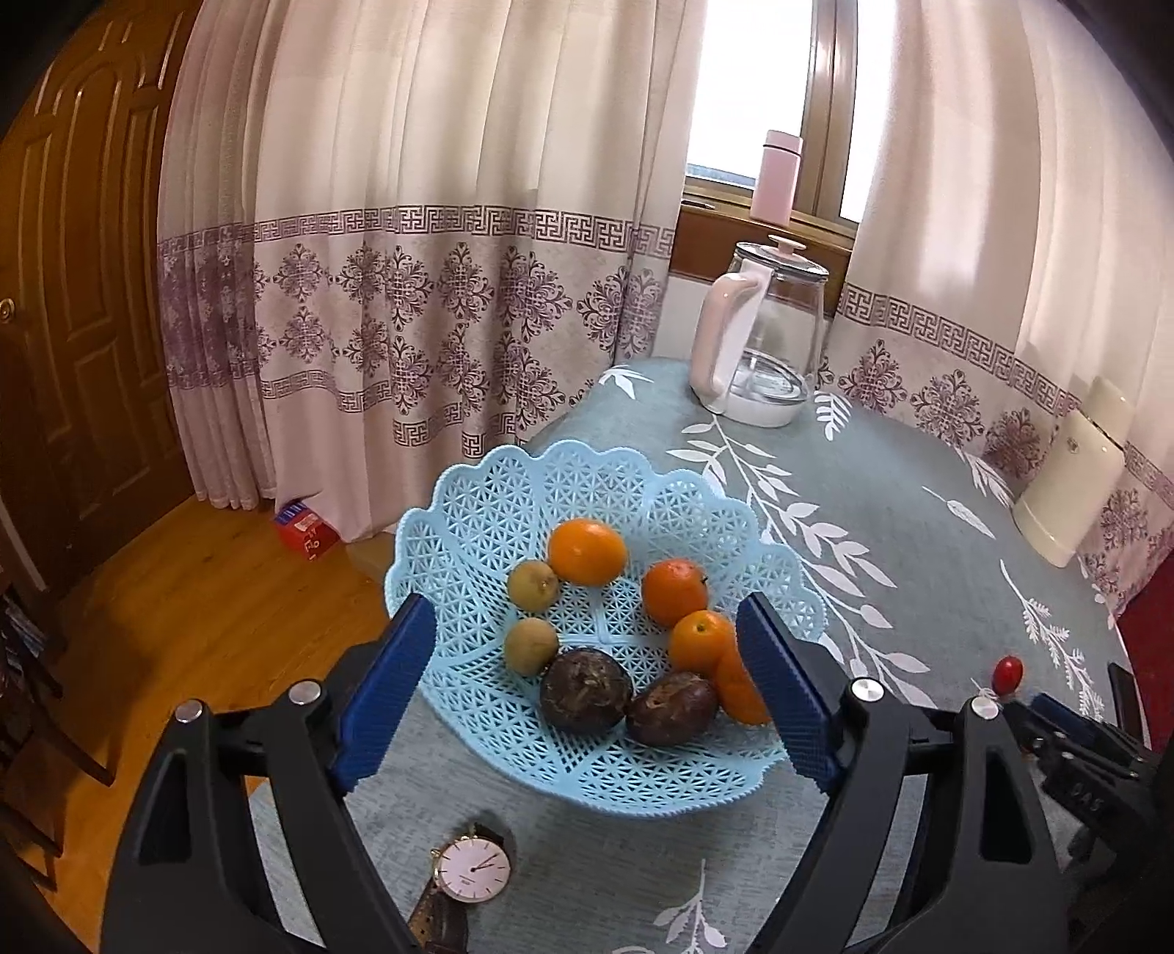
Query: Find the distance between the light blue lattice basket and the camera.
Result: 0.251 meters
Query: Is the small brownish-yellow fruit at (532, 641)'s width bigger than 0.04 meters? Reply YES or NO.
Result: NO
